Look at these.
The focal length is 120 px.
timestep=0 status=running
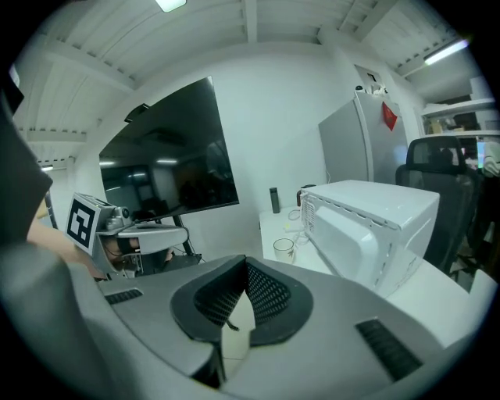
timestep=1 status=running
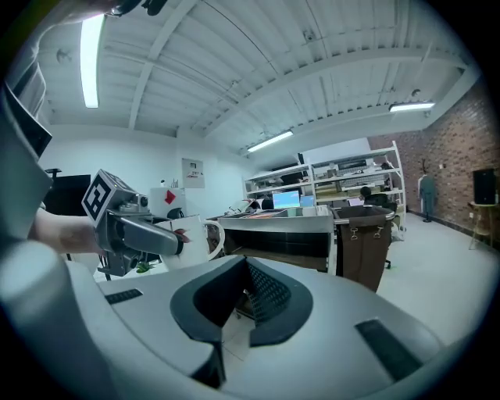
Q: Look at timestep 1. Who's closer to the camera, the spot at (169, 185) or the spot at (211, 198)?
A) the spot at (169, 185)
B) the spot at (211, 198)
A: A) the spot at (169, 185)
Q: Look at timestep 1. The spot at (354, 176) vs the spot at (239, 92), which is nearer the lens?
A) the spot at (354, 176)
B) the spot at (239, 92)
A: B) the spot at (239, 92)
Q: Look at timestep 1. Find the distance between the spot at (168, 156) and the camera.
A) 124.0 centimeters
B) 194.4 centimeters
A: B) 194.4 centimeters
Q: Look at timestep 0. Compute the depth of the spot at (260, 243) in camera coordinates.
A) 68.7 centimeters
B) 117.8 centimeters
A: B) 117.8 centimeters
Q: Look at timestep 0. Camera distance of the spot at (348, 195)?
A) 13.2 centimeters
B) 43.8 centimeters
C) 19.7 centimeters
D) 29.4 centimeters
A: D) 29.4 centimeters
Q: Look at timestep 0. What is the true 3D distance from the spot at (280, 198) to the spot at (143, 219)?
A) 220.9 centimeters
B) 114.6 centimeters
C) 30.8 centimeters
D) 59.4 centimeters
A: B) 114.6 centimeters
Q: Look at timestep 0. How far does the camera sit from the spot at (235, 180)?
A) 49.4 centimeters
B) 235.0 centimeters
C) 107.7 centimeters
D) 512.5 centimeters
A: C) 107.7 centimeters
